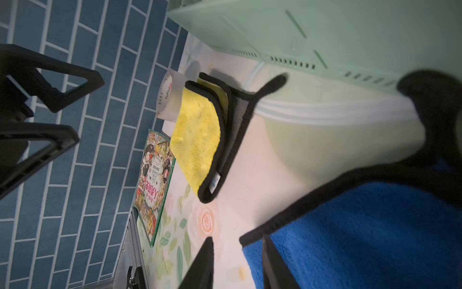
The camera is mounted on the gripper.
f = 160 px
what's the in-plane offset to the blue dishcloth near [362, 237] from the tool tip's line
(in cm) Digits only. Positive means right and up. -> (6.9, 1.0)
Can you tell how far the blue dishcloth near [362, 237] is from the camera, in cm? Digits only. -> 8.7
